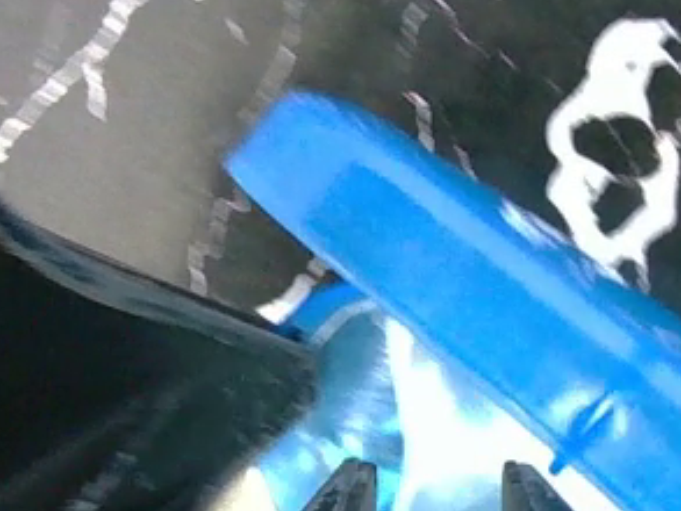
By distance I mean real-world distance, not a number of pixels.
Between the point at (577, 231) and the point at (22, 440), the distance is 10 cm.
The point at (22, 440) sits 11 cm from the camera.
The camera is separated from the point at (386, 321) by 17 cm.
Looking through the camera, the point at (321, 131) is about 13 cm away.
